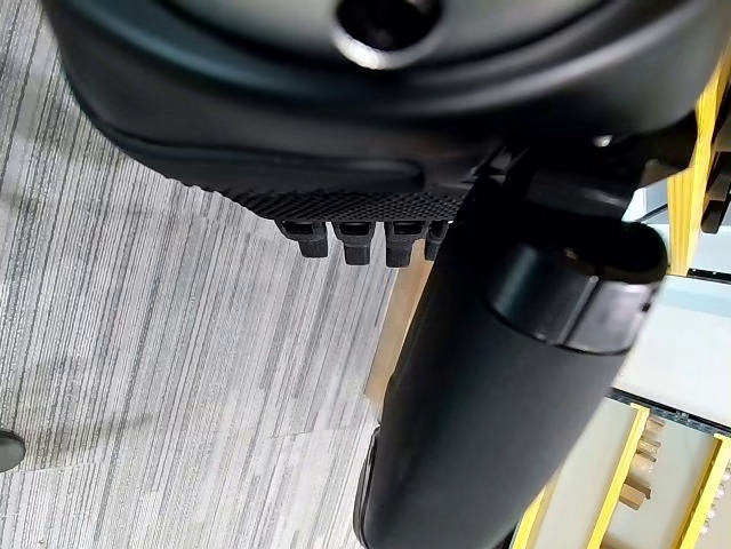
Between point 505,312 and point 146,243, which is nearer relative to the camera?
point 505,312

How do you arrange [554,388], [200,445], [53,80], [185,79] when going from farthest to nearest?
[200,445]
[53,80]
[554,388]
[185,79]

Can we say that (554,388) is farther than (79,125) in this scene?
No

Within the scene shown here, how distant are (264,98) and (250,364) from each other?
2.409ft

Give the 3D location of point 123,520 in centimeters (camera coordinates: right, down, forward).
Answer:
(-47.2, 42.1, 62.5)

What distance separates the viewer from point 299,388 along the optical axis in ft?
2.626

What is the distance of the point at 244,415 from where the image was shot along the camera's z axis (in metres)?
0.730

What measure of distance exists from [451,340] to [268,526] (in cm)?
99.5

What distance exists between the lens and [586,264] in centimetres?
5.5

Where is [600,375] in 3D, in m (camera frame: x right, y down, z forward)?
(0.043, 0.017, 0.069)

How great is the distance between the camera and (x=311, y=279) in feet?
2.468

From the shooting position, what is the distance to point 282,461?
0.819 metres

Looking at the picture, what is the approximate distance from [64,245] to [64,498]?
1.362 ft

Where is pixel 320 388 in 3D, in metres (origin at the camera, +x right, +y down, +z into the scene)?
(-0.153, 0.241, 0.840)

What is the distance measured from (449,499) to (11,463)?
73.1 centimetres

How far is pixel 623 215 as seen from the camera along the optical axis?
0.058m

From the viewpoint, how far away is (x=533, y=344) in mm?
62

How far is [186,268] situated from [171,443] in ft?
1.096

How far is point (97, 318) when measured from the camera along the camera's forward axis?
1.765 ft

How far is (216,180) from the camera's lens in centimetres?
7.2

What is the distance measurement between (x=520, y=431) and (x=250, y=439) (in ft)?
2.641

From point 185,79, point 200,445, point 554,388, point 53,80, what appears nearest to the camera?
point 185,79
